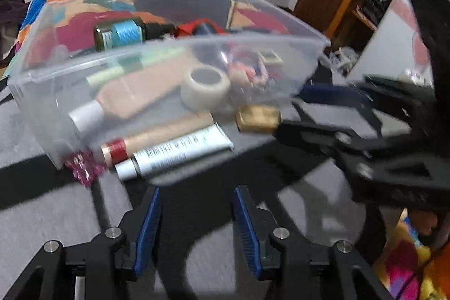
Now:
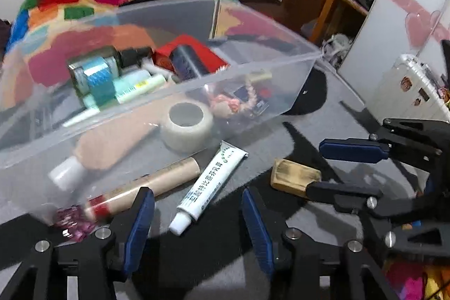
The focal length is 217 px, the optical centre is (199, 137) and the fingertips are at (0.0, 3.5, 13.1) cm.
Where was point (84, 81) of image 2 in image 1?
[110, 43]
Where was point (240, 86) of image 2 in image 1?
[254, 63]
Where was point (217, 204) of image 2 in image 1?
[228, 161]
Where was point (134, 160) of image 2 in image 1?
[152, 114]
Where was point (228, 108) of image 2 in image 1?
[244, 75]
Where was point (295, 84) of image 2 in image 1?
[303, 72]
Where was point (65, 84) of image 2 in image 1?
[88, 51]
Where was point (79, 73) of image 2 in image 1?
[106, 36]
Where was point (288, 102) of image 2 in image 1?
[297, 87]
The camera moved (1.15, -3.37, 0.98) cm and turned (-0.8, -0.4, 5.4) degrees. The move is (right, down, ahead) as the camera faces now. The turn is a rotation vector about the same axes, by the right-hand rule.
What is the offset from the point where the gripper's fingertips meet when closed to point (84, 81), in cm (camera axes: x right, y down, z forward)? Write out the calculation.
In image 1: (110, 43)
Lens distortion: too large to triangulate
Depth by eye ≈ 17.8 cm
Right of the camera ≈ -10.8 cm
Down from the camera ≈ -5.3 cm
From the fingertips = (right, down, depth) − fingertips = (-10.8, -5.3, 17.8) − (0.0, 3.5, 13.1) = (-10.8, -8.8, 4.7) cm
Between the fingers? no
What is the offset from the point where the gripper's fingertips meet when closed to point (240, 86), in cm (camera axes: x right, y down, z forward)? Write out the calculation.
In image 1: (254, 63)
Lens distortion: too large to triangulate
Depth by eye ≈ 13.2 cm
Right of the camera = (x − centre x) × depth / focal length = (240 − 199) × 13.2 / 217 = 2.5 cm
Down from the camera = (y − centre y) × depth / focal length = (86 − 137) × 13.2 / 217 = -3.1 cm
From the fingertips = (right, down, depth) − fingertips = (2.5, -3.1, 13.2) − (0.0, 3.5, 13.1) = (2.5, -6.6, 0.1) cm
Between the fingers? no
